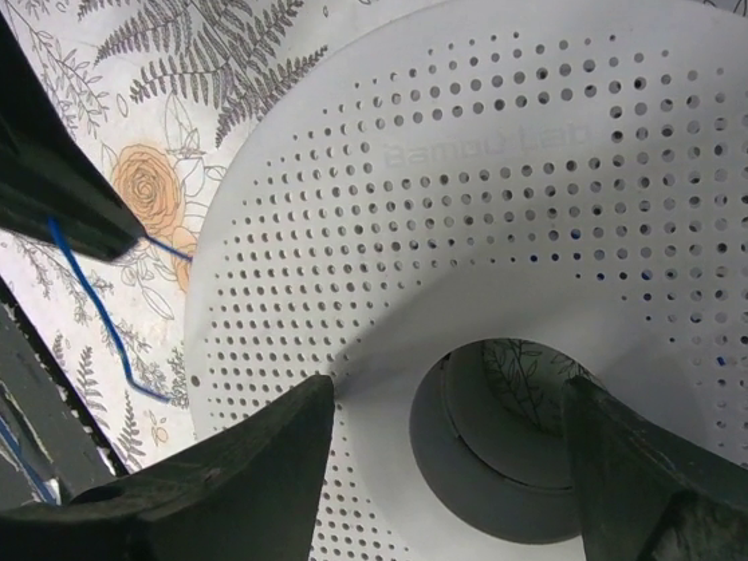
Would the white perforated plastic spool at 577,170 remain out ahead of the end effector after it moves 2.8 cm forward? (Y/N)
N.
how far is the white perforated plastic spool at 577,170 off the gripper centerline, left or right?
26 mm to the right to line up with the white perforated plastic spool at 577,170.
